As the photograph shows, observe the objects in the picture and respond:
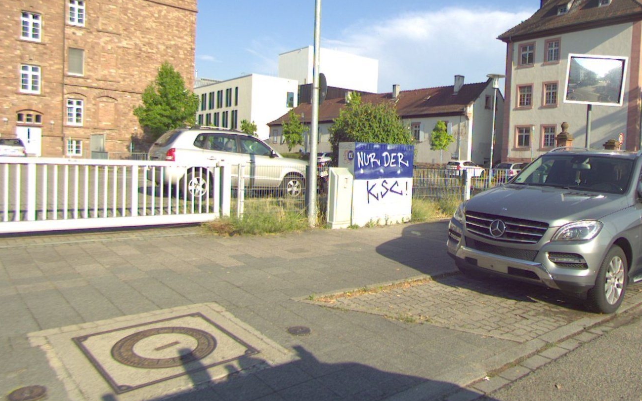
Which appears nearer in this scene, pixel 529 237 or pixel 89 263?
pixel 529 237

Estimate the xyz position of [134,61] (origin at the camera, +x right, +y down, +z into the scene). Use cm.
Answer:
(-1561, -1124, 4225)

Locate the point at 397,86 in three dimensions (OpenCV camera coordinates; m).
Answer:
(8.71, -12.54, 54.72)

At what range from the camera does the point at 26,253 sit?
648cm

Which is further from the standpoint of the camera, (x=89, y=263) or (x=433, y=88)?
(x=433, y=88)

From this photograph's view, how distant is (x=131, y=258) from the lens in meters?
6.41

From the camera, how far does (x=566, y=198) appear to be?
515 centimetres

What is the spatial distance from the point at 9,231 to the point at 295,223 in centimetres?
417

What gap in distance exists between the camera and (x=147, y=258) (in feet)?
21.0

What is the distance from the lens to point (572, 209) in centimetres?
486

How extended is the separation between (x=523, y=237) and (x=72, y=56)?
140ft

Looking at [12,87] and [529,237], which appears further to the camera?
[12,87]

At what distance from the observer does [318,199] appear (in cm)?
1100

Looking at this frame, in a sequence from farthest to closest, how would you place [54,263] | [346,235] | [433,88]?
[433,88] → [346,235] → [54,263]

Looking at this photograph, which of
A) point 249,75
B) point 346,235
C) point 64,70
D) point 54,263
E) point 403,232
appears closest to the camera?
point 54,263

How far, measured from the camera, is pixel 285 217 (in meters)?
9.00

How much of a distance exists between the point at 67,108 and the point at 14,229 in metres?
38.5

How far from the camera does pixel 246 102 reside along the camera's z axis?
8044 cm

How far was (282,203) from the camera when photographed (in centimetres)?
1068

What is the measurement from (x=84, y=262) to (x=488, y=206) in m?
4.76

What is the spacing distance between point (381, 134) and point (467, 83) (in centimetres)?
3822

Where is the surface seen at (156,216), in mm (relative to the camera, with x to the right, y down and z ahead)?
(-2646, 238, 8248)

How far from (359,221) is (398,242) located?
5.23ft
